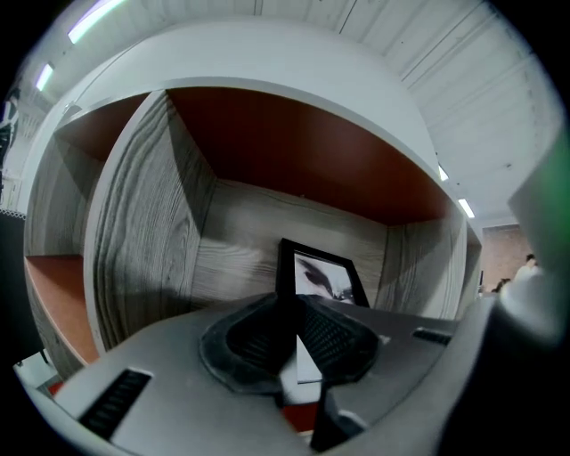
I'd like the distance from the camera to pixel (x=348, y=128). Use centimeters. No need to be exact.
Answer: 6 centimeters
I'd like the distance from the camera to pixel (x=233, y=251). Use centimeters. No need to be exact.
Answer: 17 centimeters
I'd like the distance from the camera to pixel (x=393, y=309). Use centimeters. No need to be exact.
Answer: 16 centimeters
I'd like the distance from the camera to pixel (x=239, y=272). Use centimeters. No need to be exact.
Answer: 16 centimeters
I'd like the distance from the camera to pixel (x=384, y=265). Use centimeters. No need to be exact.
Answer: 20 centimeters
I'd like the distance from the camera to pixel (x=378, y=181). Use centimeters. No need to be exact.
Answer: 10 centimeters
